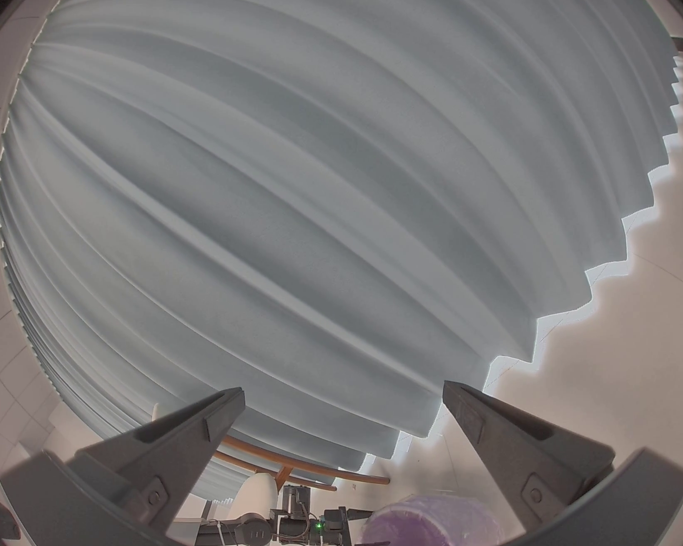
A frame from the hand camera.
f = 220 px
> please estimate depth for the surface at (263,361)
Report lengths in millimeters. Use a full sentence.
The surface at (263,361) lies at roughly 457 millimetres from the camera.
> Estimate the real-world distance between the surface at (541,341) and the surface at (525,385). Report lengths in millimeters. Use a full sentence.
The straight-line distance between the surface at (541,341) and the surface at (525,385) is 136 millimetres.
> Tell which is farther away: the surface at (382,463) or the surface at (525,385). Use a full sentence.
Of the surface at (382,463) and the surface at (525,385), the camera is farther from the surface at (382,463).
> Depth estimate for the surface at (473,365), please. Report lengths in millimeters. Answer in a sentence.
The camera's distance to the surface at (473,365) comes out to 523 millimetres.
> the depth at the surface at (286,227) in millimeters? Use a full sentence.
From the lens, the surface at (286,227) is about 393 millimetres away.
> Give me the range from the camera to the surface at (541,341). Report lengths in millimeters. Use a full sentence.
The surface at (541,341) appears at a camera distance of 462 millimetres.
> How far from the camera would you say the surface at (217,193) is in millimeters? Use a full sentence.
The camera is separated from the surface at (217,193) by 358 millimetres.
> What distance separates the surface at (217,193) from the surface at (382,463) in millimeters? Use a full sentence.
The surface at (382,463) lies at a distance from the surface at (217,193) of about 981 millimetres.
